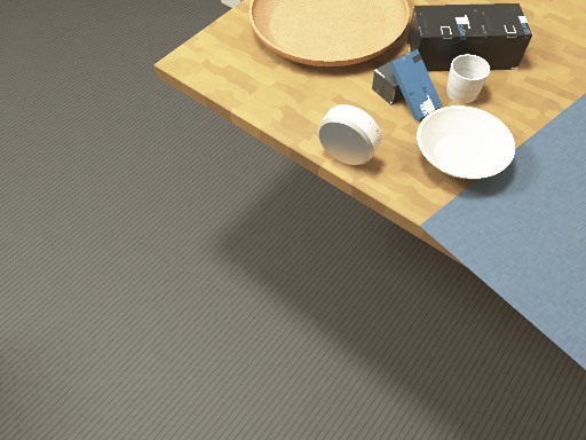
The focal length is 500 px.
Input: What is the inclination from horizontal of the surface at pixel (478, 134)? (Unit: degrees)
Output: 47°
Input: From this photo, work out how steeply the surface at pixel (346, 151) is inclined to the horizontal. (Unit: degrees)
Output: 90°
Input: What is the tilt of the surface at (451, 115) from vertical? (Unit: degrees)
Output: 36°
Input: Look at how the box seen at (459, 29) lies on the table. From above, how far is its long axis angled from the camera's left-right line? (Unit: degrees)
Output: 0°
